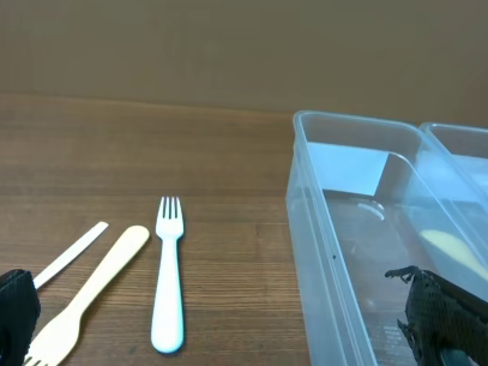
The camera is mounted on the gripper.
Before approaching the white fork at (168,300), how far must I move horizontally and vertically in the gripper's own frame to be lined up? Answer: left: 1.6 in, then down: 6.2 in
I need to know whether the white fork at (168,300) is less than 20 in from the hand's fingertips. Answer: yep
